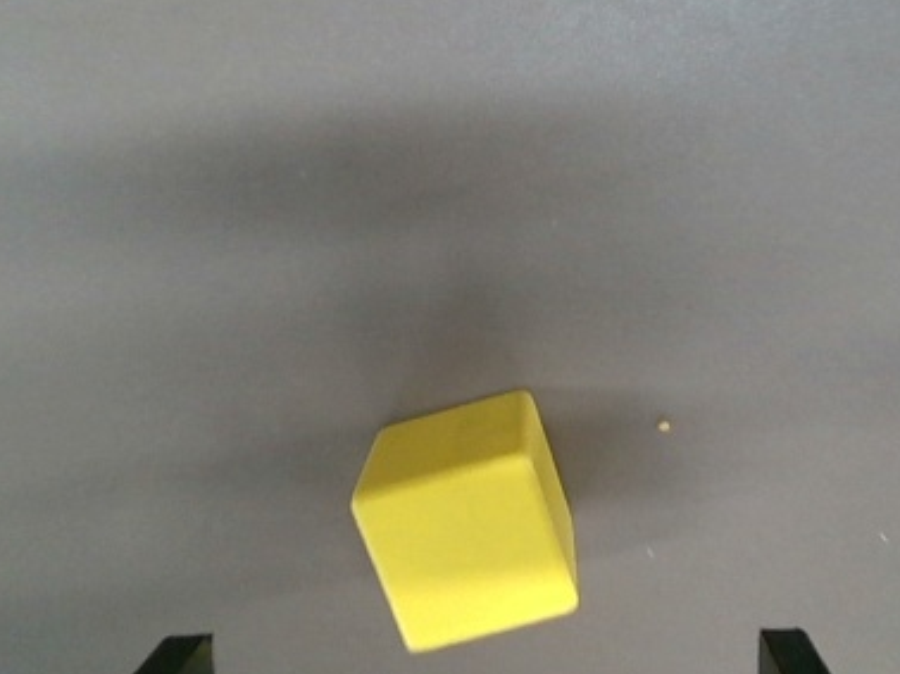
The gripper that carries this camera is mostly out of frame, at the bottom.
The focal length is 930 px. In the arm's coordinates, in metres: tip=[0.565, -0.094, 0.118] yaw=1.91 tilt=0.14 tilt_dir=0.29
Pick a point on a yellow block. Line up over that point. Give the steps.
Yellow block: pixel (460, 510)
Spot straight below the gripper: (505, 475)
Error right in the image: about -0.012 m
Error up in the image: about -0.011 m
Image right, in the arm's axes = (cos(yaw), sin(yaw)) = (cos(1.91), sin(1.91)) = (-0.333, 0.943)
Image up, in the arm's axes = (-sin(yaw), cos(yaw)) = (-0.943, -0.333)
Move = error right * image right + error up * image up = -0.012 * (-0.333, 0.943) + (-0.011) * (-0.943, -0.333) = (0.014, -0.008) m
New position = tip + move = (0.565, -0.094) + (0.014, -0.008) = (0.579, -0.102) m
Length of the move = sqrt(0.014^2 + (-0.008)^2) = 0.016 m
Already lined up (within 0.02 m)? 0.016 < 0.02, so yes
